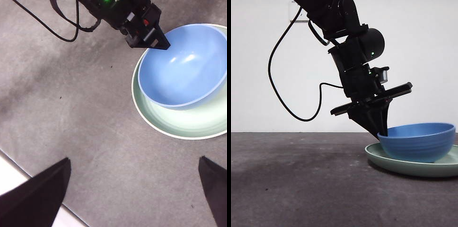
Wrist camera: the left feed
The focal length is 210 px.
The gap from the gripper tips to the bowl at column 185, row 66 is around 27.7 centimeters.
